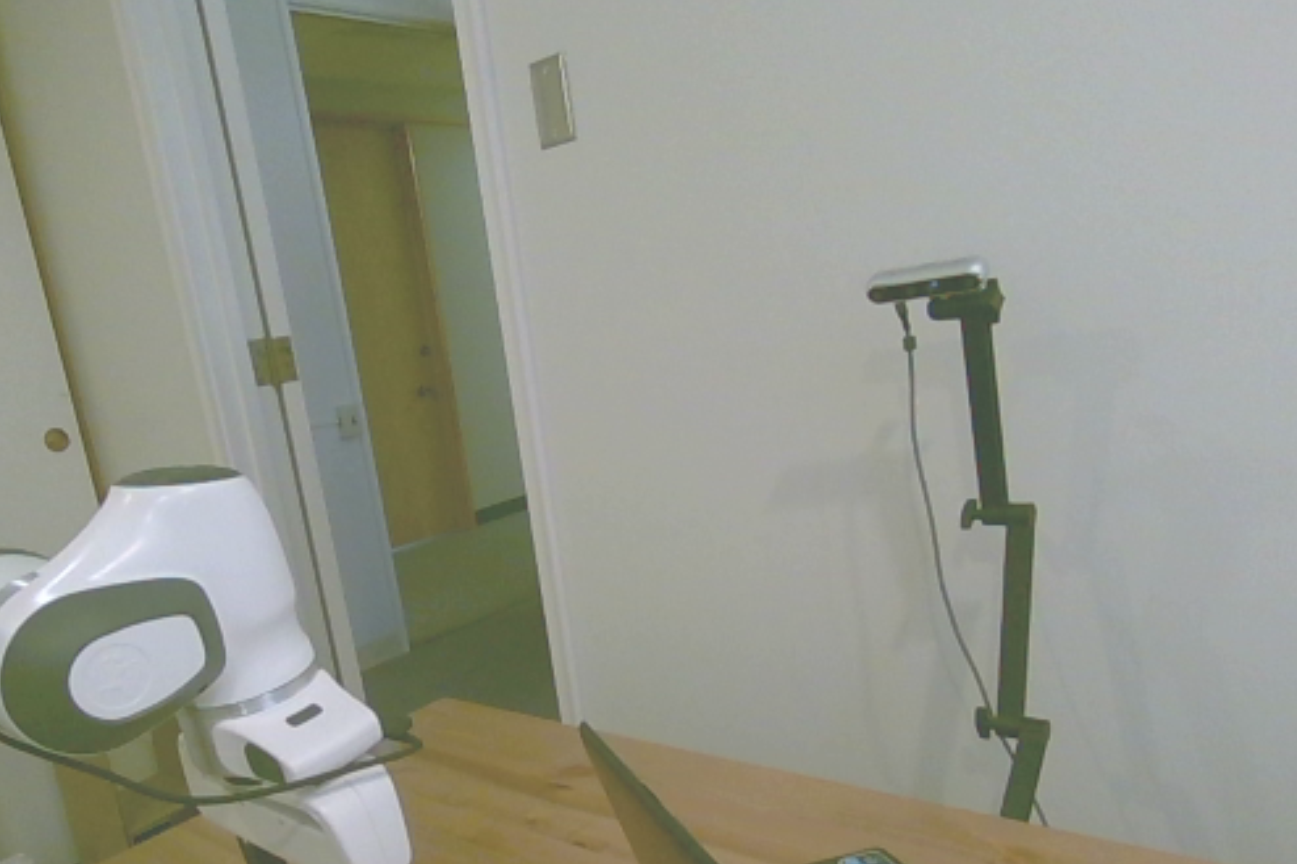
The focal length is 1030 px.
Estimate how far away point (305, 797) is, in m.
0.58
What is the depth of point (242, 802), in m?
0.66
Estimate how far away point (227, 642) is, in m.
0.56
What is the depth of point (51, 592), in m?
0.51
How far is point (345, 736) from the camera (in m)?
0.59
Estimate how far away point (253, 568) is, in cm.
57.9
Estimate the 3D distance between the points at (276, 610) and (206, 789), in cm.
17.8
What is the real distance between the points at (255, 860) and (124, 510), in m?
0.27
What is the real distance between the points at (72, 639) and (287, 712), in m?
0.14
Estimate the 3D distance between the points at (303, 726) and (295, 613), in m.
0.07
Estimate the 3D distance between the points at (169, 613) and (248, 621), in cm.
5.6
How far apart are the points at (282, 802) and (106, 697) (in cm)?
15.1
